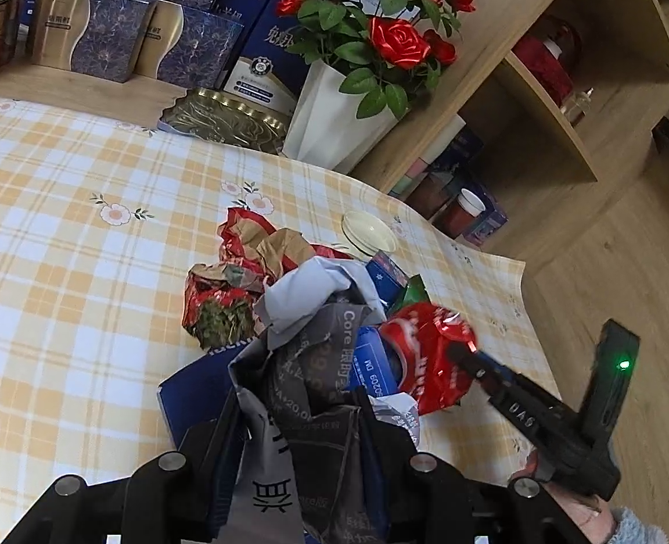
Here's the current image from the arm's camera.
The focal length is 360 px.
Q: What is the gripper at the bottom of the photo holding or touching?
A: A crumpled grey printed wrapper
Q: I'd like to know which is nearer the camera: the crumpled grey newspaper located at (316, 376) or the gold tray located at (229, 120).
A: the crumpled grey newspaper
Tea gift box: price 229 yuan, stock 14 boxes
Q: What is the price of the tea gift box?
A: The tea gift box costs 229 yuan.
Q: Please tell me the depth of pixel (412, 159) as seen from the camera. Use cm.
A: 55.4 centimeters
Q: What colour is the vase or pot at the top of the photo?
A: White
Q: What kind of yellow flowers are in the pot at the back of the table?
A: The flowers in the pot are red, not yellow, and they look like roses.
